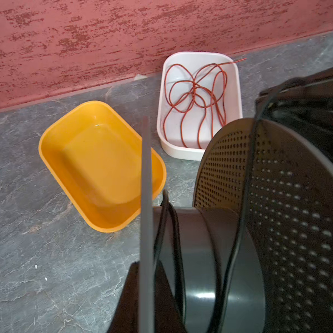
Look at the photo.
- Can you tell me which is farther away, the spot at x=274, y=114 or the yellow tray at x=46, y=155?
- The yellow tray at x=46, y=155
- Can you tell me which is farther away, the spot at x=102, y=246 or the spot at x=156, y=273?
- The spot at x=102, y=246
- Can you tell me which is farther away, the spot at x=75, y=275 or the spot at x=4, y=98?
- The spot at x=4, y=98
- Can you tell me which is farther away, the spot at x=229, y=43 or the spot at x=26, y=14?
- The spot at x=229, y=43
